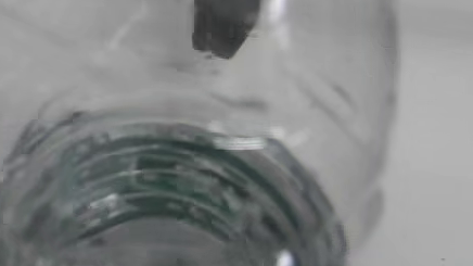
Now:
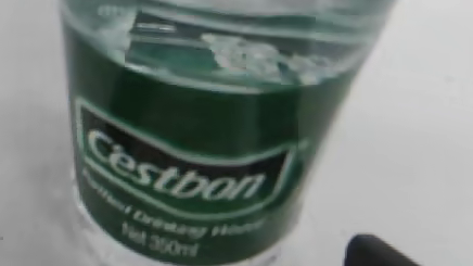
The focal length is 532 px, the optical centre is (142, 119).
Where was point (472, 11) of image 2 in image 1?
[464, 159]
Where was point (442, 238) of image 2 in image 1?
out of view
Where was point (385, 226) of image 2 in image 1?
out of view
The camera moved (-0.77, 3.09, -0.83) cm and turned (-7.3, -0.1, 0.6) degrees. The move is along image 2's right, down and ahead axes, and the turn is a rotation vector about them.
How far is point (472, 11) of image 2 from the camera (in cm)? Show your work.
Match in image 1: (464, 159)
Lens distortion: small
Corrected for the turn = (464, 159) rotated by (7.3, 0.1, -0.6) degrees = (465, 88)
Shift in y = 88 - 11 = 77 px
Pixels from centre = 88 - 119 = -31 px
Depth = (focal length · move down - pixels from centre · move ahead) / shift = (532 · 3.09 - (-31) · (-0.83)) / 77 = (1643.88 - 25.73) / 77 = 1618.15 / 77 = 21.0 cm
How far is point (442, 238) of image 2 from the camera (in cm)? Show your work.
Match in image 1: out of view, so can't triangulate
Depth ≈ 14.4 cm
